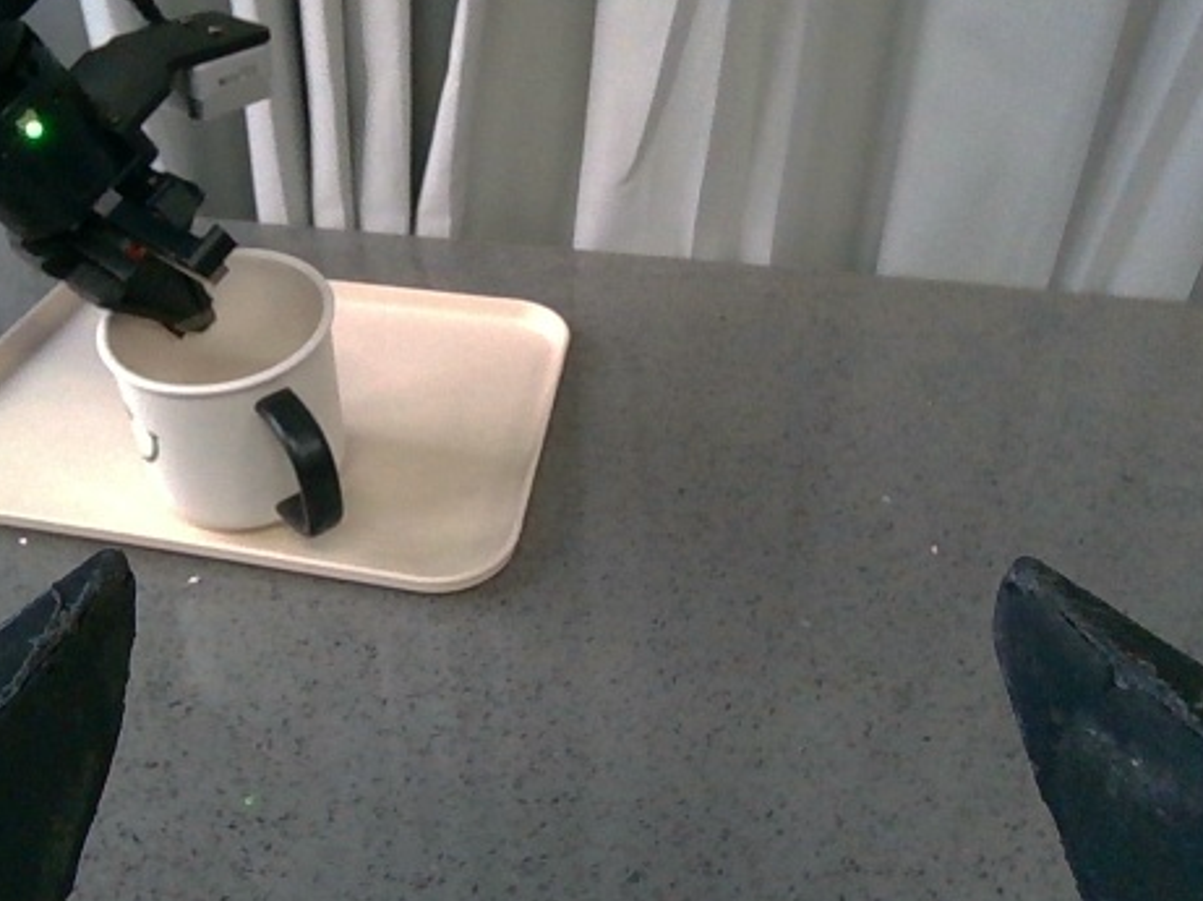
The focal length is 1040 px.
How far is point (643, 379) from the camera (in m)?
0.55
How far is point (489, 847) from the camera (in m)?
0.33
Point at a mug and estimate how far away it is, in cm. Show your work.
Pixel: (233, 403)
Edge pixels: (123, 403), (339, 386)
Apparent span = √((339 - 123)² + (403 - 386)²) = 217 px
True span ≈ 8.4 cm
Depth = focal length × true span / apparent span = 1040 × 8.4 / 217 = 40.3 cm
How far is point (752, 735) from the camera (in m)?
0.36
